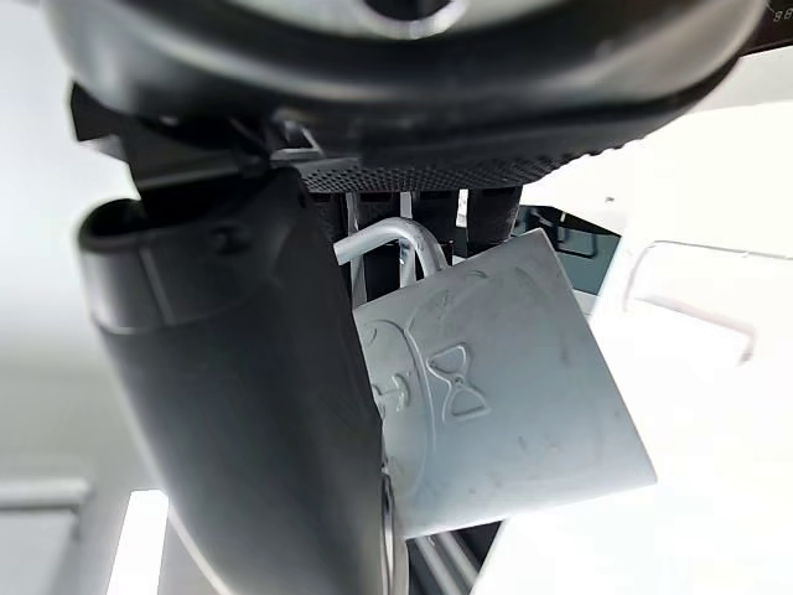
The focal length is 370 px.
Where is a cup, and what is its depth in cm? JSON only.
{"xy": [496, 398], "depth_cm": 8.9}
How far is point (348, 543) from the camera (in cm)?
6.4
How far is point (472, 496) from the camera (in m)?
0.091
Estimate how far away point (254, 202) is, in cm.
4.8
